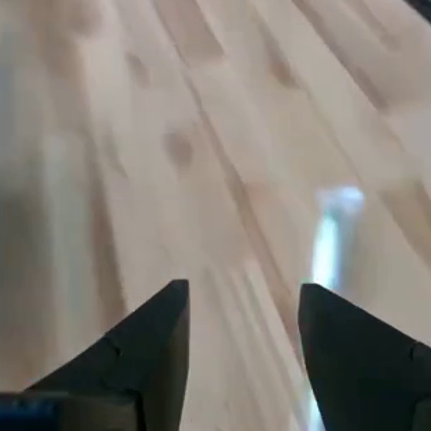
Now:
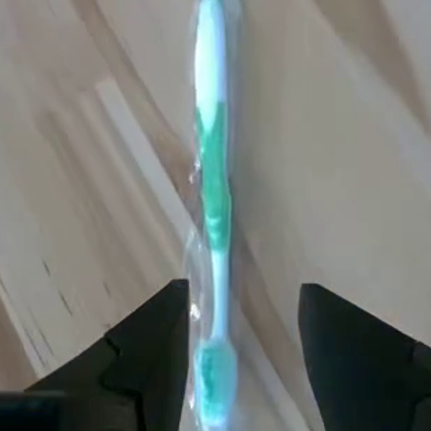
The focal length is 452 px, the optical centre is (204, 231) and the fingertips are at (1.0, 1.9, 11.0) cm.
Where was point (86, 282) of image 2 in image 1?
[213, 402]
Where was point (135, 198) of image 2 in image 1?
[259, 342]
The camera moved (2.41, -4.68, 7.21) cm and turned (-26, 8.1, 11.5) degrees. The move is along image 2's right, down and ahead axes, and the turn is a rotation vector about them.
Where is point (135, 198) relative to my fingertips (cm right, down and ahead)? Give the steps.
In image 1: (259, 342)
Lens distortion: small
Corrected for the turn = (259, 342) rotated by (26, -8.1, -11.5) degrees = (194, 128)
Shift in y = 128 - 198 = -70 px
Pixels from centre = 128 - 231 = -103 px
Depth = (focal length × move down - pixels from centre × move ahead) / shift = (452 × (-4.68) - (-103) × 7.21) / (-70) = (-2115.36 - (-742.63)) / (-70) = -1372.73 / (-70) = 19.6 cm
Right of the camera = (x - centre x) × depth / focal length = (135 - 204) × 19.6 / 452 = -3.0 cm
Down from the camera = (y - centre y) × depth / focal length = (198 - 231) × 19.6 / 452 = -1.4 cm
From the fingertips = (right, down, depth) - fingertips = (-3.0, -1.4, 19.6) - (1.0, 1.9, 11.0) = (-4.0, -3.3, 8.6) cm
Between the fingers? no
